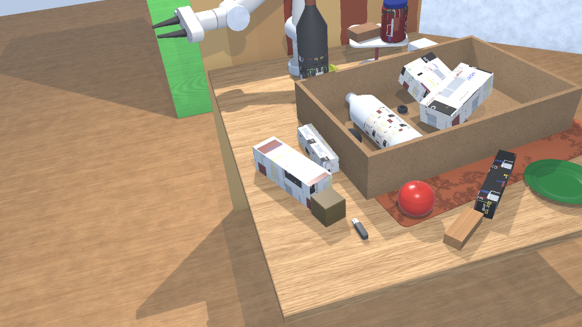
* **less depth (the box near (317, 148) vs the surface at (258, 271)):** The box near (317, 148).
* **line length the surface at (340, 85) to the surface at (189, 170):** 1.2 m.
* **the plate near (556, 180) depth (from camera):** 1.0 m.
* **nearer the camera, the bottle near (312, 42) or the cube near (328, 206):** The cube.
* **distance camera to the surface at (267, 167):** 1.1 m.
